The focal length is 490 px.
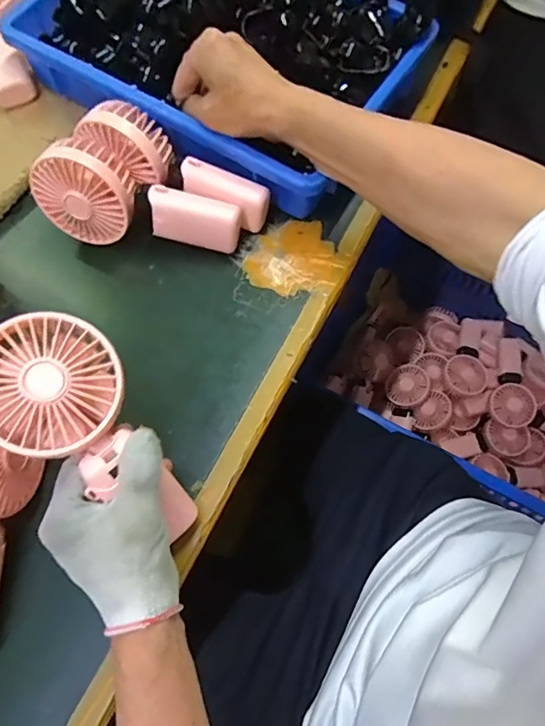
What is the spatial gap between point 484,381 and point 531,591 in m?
0.759

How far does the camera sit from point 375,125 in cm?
38.1

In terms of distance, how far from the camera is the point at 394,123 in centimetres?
38.2

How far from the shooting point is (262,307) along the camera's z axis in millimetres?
450

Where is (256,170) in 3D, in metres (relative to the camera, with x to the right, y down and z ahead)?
(-0.014, -0.169, 0.447)

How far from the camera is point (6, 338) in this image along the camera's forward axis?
0.978ft

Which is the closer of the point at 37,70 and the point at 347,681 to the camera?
the point at 347,681

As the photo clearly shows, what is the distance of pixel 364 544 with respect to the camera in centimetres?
50.8

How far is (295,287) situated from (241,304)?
0.170ft

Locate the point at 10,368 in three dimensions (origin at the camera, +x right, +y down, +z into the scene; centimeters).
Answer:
(-16.0, 0.4, 29.7)

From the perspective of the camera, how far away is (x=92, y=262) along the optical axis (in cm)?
48.0

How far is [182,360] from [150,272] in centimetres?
10.0

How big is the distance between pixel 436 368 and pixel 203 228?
2.347ft

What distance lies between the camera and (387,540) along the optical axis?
1.627ft

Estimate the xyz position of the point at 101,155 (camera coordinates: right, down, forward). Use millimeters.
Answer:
(-152, -184, 450)

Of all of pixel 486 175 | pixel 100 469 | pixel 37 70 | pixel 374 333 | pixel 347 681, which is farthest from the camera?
pixel 374 333

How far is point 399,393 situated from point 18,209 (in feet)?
2.392

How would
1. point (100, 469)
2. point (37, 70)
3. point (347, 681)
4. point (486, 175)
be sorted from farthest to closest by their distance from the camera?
point (37, 70) → point (347, 681) → point (486, 175) → point (100, 469)

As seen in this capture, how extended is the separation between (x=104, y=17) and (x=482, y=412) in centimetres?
89.0

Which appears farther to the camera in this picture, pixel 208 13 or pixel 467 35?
pixel 467 35

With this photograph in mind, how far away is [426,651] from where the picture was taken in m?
0.354

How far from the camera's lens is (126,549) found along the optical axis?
0.951ft

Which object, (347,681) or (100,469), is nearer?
(100,469)
